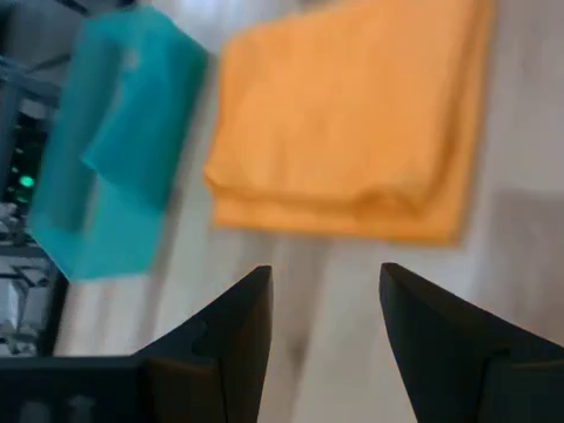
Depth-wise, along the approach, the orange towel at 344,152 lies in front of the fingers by 13.3 centimeters.
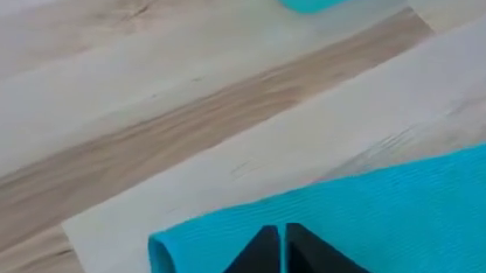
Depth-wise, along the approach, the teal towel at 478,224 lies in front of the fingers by 8.1 centimeters.
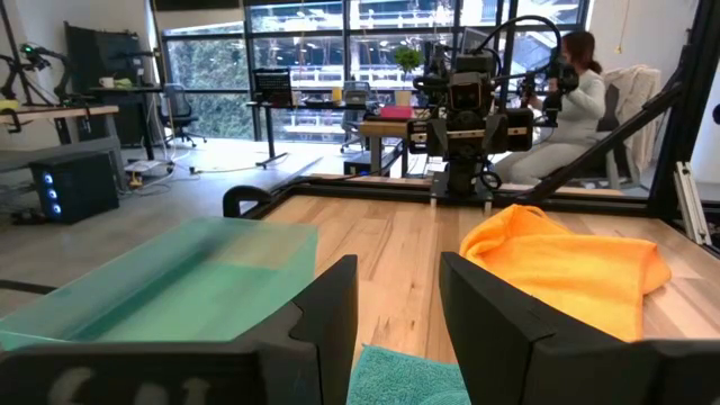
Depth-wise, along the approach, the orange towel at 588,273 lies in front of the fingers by 29.5 centimeters.
